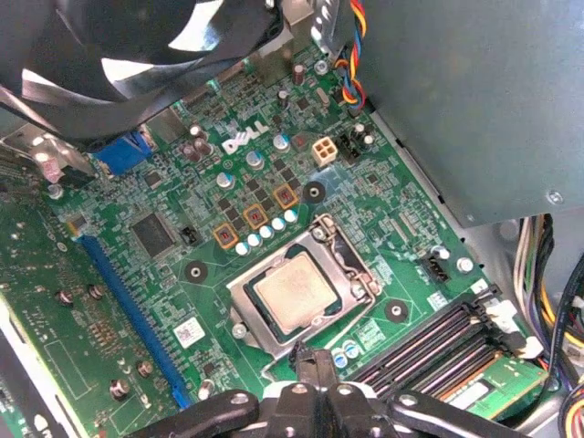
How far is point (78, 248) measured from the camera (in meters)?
0.177

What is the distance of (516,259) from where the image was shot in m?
0.190

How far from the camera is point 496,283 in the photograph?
0.200 metres

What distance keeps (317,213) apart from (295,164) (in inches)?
1.17

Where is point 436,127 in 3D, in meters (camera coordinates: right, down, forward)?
(0.067, -0.045, 0.167)

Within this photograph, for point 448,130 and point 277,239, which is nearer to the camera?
point 448,130

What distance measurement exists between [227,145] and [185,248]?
0.061 m

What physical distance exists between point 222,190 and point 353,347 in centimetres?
10.8

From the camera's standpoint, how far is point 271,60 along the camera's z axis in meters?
0.183

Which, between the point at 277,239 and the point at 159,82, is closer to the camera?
the point at 159,82

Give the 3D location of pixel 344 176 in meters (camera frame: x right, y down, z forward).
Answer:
(0.028, -0.026, 0.198)

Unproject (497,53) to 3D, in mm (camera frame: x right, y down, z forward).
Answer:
(65, -54, 113)

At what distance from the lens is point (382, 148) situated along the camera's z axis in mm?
200

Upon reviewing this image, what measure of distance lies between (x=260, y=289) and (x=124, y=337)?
0.218 ft

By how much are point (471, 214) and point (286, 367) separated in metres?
0.125

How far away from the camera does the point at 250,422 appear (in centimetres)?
9.1

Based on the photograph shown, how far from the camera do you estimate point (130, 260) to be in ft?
0.630

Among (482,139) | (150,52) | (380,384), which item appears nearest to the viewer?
(150,52)

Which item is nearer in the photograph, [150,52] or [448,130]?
[150,52]

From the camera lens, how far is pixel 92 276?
0.563ft

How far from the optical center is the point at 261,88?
203 mm

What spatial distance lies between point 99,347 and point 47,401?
0.030 meters

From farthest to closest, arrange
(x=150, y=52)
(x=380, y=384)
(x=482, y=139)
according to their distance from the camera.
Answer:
(x=380, y=384) > (x=482, y=139) > (x=150, y=52)
